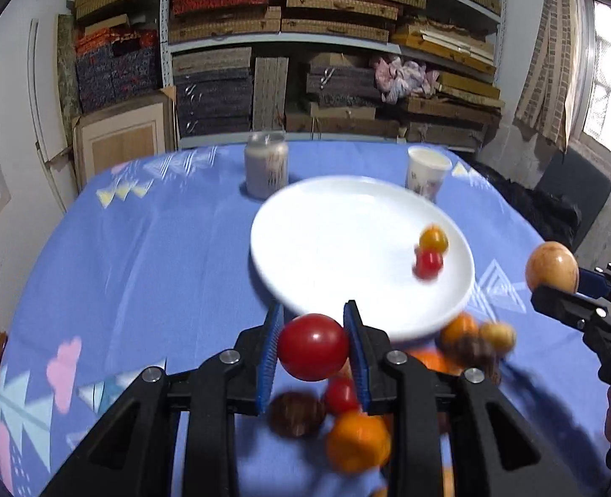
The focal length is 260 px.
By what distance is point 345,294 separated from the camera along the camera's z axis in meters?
0.250

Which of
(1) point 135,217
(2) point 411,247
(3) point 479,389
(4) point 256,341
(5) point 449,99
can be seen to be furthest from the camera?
(5) point 449,99

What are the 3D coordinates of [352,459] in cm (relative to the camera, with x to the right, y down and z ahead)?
(2.8, 13.0, 11.9)

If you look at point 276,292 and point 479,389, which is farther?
point 276,292

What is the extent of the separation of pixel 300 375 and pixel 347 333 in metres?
0.027

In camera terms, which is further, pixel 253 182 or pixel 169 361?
pixel 253 182

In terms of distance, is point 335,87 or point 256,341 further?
point 335,87

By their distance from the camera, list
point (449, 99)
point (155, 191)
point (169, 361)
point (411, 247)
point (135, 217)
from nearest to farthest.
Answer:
point (169, 361)
point (411, 247)
point (135, 217)
point (155, 191)
point (449, 99)

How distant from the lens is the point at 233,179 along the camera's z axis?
1.373 ft

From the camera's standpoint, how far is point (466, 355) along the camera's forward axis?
0.525ft

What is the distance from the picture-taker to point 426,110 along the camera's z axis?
1096 millimetres

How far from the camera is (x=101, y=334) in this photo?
19.8cm

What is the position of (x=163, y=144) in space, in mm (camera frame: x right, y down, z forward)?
(-679, -488, 1030)

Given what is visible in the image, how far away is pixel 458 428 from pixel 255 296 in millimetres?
222

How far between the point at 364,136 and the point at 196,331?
132.4 centimetres

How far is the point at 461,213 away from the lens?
38.4 cm

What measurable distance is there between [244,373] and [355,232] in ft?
0.886

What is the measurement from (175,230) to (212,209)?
6.4cm

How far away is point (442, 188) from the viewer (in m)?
0.441

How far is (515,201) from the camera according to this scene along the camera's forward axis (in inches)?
34.56

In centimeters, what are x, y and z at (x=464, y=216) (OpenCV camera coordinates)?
(26.8, -5.4, 37.8)

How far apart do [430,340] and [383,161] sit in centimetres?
39.0

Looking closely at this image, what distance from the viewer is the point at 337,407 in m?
0.157
